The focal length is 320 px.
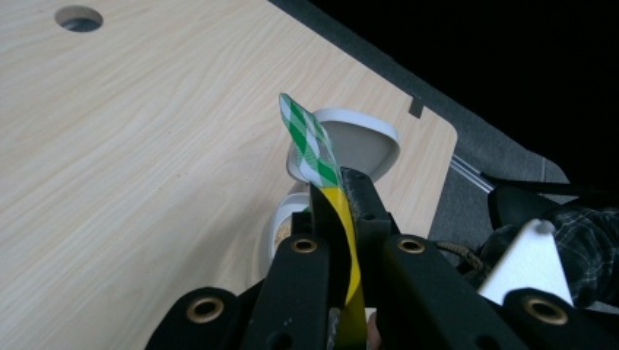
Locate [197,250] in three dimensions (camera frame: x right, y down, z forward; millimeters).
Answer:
(-108, 73, 305)

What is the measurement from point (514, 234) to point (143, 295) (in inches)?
14.36

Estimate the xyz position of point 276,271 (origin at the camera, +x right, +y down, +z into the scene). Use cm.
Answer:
(-0.7, 2.0, 6.4)

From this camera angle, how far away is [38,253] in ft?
0.86

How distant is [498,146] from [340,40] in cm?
94.0

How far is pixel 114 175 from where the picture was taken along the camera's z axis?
0.31m

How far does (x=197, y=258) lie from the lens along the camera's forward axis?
0.989 ft

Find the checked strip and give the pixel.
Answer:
(310,139)

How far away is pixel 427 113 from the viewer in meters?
0.52

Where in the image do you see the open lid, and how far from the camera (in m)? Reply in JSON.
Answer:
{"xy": [361, 142], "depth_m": 0.224}

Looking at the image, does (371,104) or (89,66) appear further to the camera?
(371,104)

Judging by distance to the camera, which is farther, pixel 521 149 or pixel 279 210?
pixel 521 149

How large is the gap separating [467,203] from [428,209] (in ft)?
3.35

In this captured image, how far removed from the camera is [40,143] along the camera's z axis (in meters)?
0.30

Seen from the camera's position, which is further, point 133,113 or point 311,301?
point 133,113

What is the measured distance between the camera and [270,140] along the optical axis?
0.40m

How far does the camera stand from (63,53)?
0.36 m

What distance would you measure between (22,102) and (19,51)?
2.82 inches

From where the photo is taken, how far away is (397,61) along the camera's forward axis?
4.398ft
